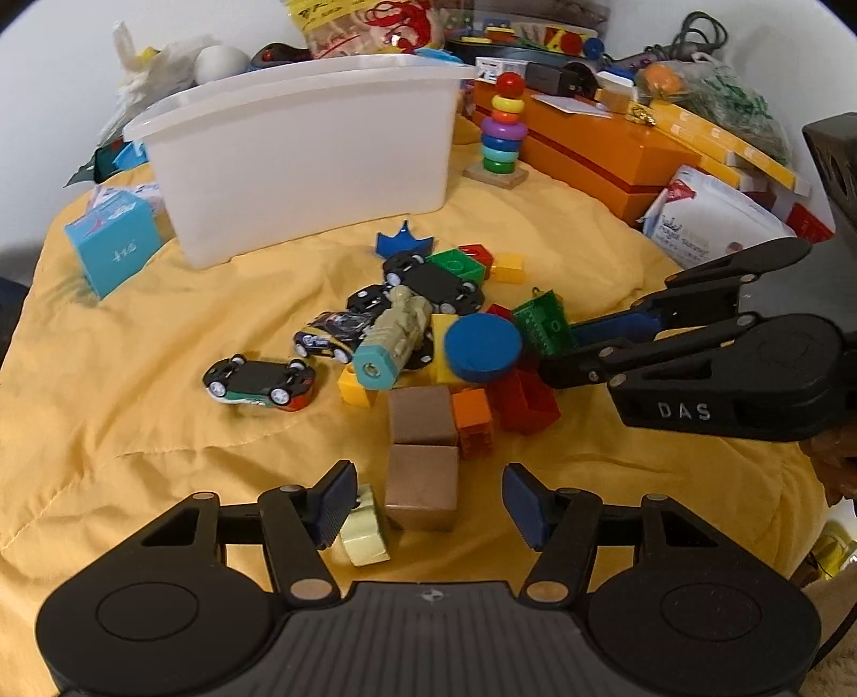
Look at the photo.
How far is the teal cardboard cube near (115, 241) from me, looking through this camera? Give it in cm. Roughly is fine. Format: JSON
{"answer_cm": 26}
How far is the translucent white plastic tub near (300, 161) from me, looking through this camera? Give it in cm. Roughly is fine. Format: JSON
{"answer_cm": 26}
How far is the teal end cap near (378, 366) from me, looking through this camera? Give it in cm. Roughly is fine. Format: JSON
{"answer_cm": 18}
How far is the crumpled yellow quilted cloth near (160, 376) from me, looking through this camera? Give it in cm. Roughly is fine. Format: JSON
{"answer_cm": 21}
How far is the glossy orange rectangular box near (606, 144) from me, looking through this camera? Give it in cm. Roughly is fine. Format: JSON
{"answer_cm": 34}
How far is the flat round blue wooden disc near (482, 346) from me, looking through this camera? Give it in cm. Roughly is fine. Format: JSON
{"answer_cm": 19}
